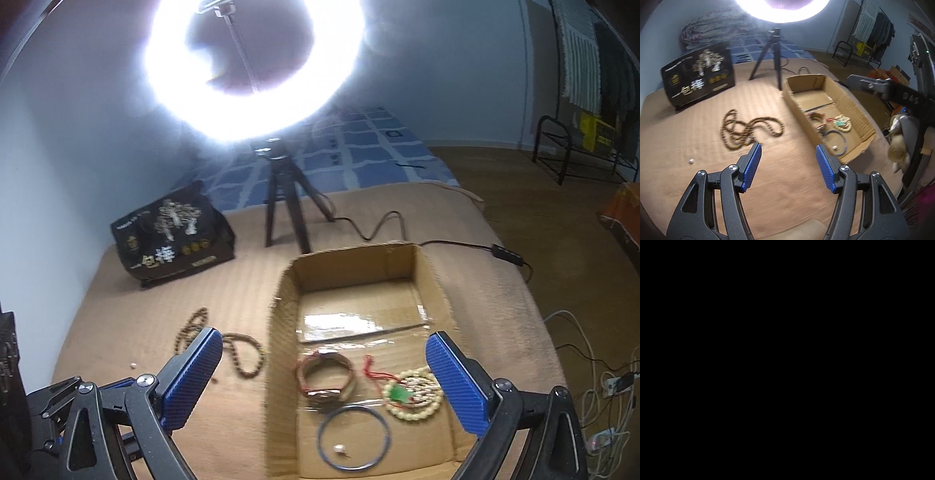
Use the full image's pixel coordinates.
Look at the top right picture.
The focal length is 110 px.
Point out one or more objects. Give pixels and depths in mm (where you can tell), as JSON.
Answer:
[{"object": "tan ribbed bed cover", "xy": [695, 129], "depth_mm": 221}, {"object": "long brown wooden bead necklace", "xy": [748, 127]}]

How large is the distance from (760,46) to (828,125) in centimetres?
68.5

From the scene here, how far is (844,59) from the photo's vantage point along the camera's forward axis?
177.2cm

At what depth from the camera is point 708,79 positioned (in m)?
0.26

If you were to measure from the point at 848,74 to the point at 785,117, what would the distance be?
5.169 ft

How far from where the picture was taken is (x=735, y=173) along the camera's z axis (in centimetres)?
7.0

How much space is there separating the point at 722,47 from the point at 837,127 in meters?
0.40

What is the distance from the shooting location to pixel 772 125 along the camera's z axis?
0.28m

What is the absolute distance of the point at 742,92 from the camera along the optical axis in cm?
32.9

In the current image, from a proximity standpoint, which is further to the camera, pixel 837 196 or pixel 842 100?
pixel 842 100

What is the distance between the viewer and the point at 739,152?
0.718 ft

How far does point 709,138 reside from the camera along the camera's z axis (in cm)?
22.0

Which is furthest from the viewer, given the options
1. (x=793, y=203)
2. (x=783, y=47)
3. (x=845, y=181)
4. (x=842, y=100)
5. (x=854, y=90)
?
(x=854, y=90)

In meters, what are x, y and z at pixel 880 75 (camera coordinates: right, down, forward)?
(1.261, -0.550, 1.088)

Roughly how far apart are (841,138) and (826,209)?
189 mm

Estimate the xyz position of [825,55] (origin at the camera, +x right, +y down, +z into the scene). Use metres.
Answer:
(0.646, -1.042, 1.690)

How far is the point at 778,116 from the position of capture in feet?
0.97

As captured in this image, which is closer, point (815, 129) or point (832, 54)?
point (815, 129)
